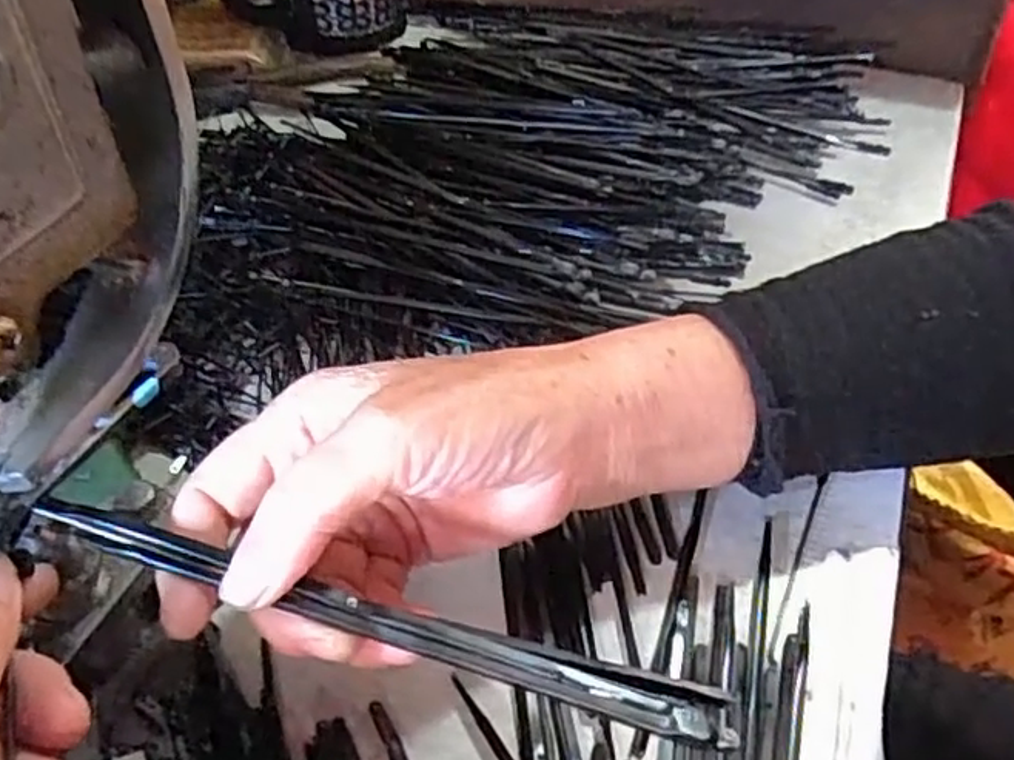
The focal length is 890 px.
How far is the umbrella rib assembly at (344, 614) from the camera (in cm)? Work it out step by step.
Opposite edges: (30, 516), (732, 721)
True span ≈ 18.5 cm
Span in the image = √((732 - 30)² + (721 - 516)²) = 731 px
Distance = focal length × true span / span in the image = 890 × 18.5 / 731 = 22.5 cm
